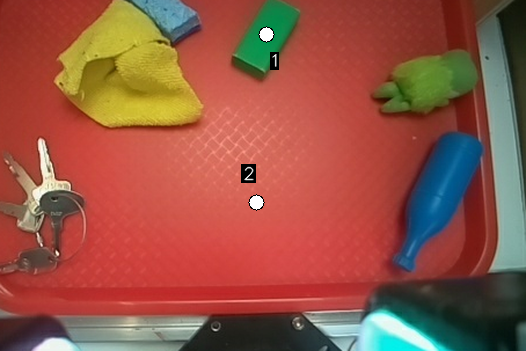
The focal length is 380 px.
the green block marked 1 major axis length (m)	0.065
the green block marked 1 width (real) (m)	0.031
